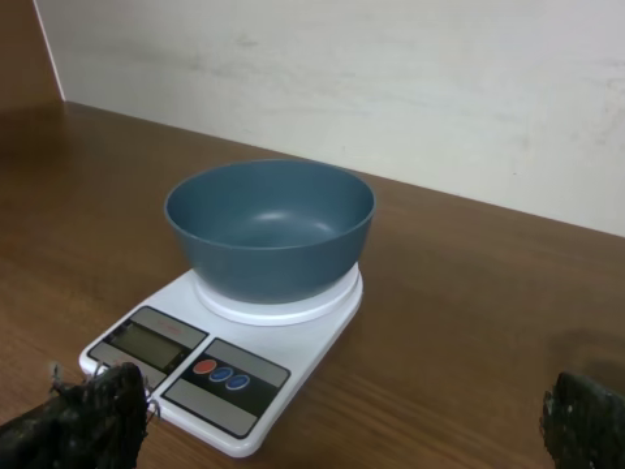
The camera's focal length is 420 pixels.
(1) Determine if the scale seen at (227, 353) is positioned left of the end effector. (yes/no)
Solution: yes
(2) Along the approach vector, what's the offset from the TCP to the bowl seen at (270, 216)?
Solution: 0.320 m
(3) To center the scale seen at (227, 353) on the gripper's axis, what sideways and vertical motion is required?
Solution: left 0.091 m, then down 0.134 m
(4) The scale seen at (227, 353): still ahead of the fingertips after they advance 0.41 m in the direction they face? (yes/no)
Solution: no
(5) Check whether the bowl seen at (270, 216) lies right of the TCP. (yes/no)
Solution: no
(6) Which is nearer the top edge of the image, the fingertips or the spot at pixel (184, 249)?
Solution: the spot at pixel (184, 249)
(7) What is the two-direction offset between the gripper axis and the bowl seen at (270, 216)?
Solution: left 0.084 m, then down 0.089 m
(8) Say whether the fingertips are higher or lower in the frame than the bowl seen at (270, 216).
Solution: lower
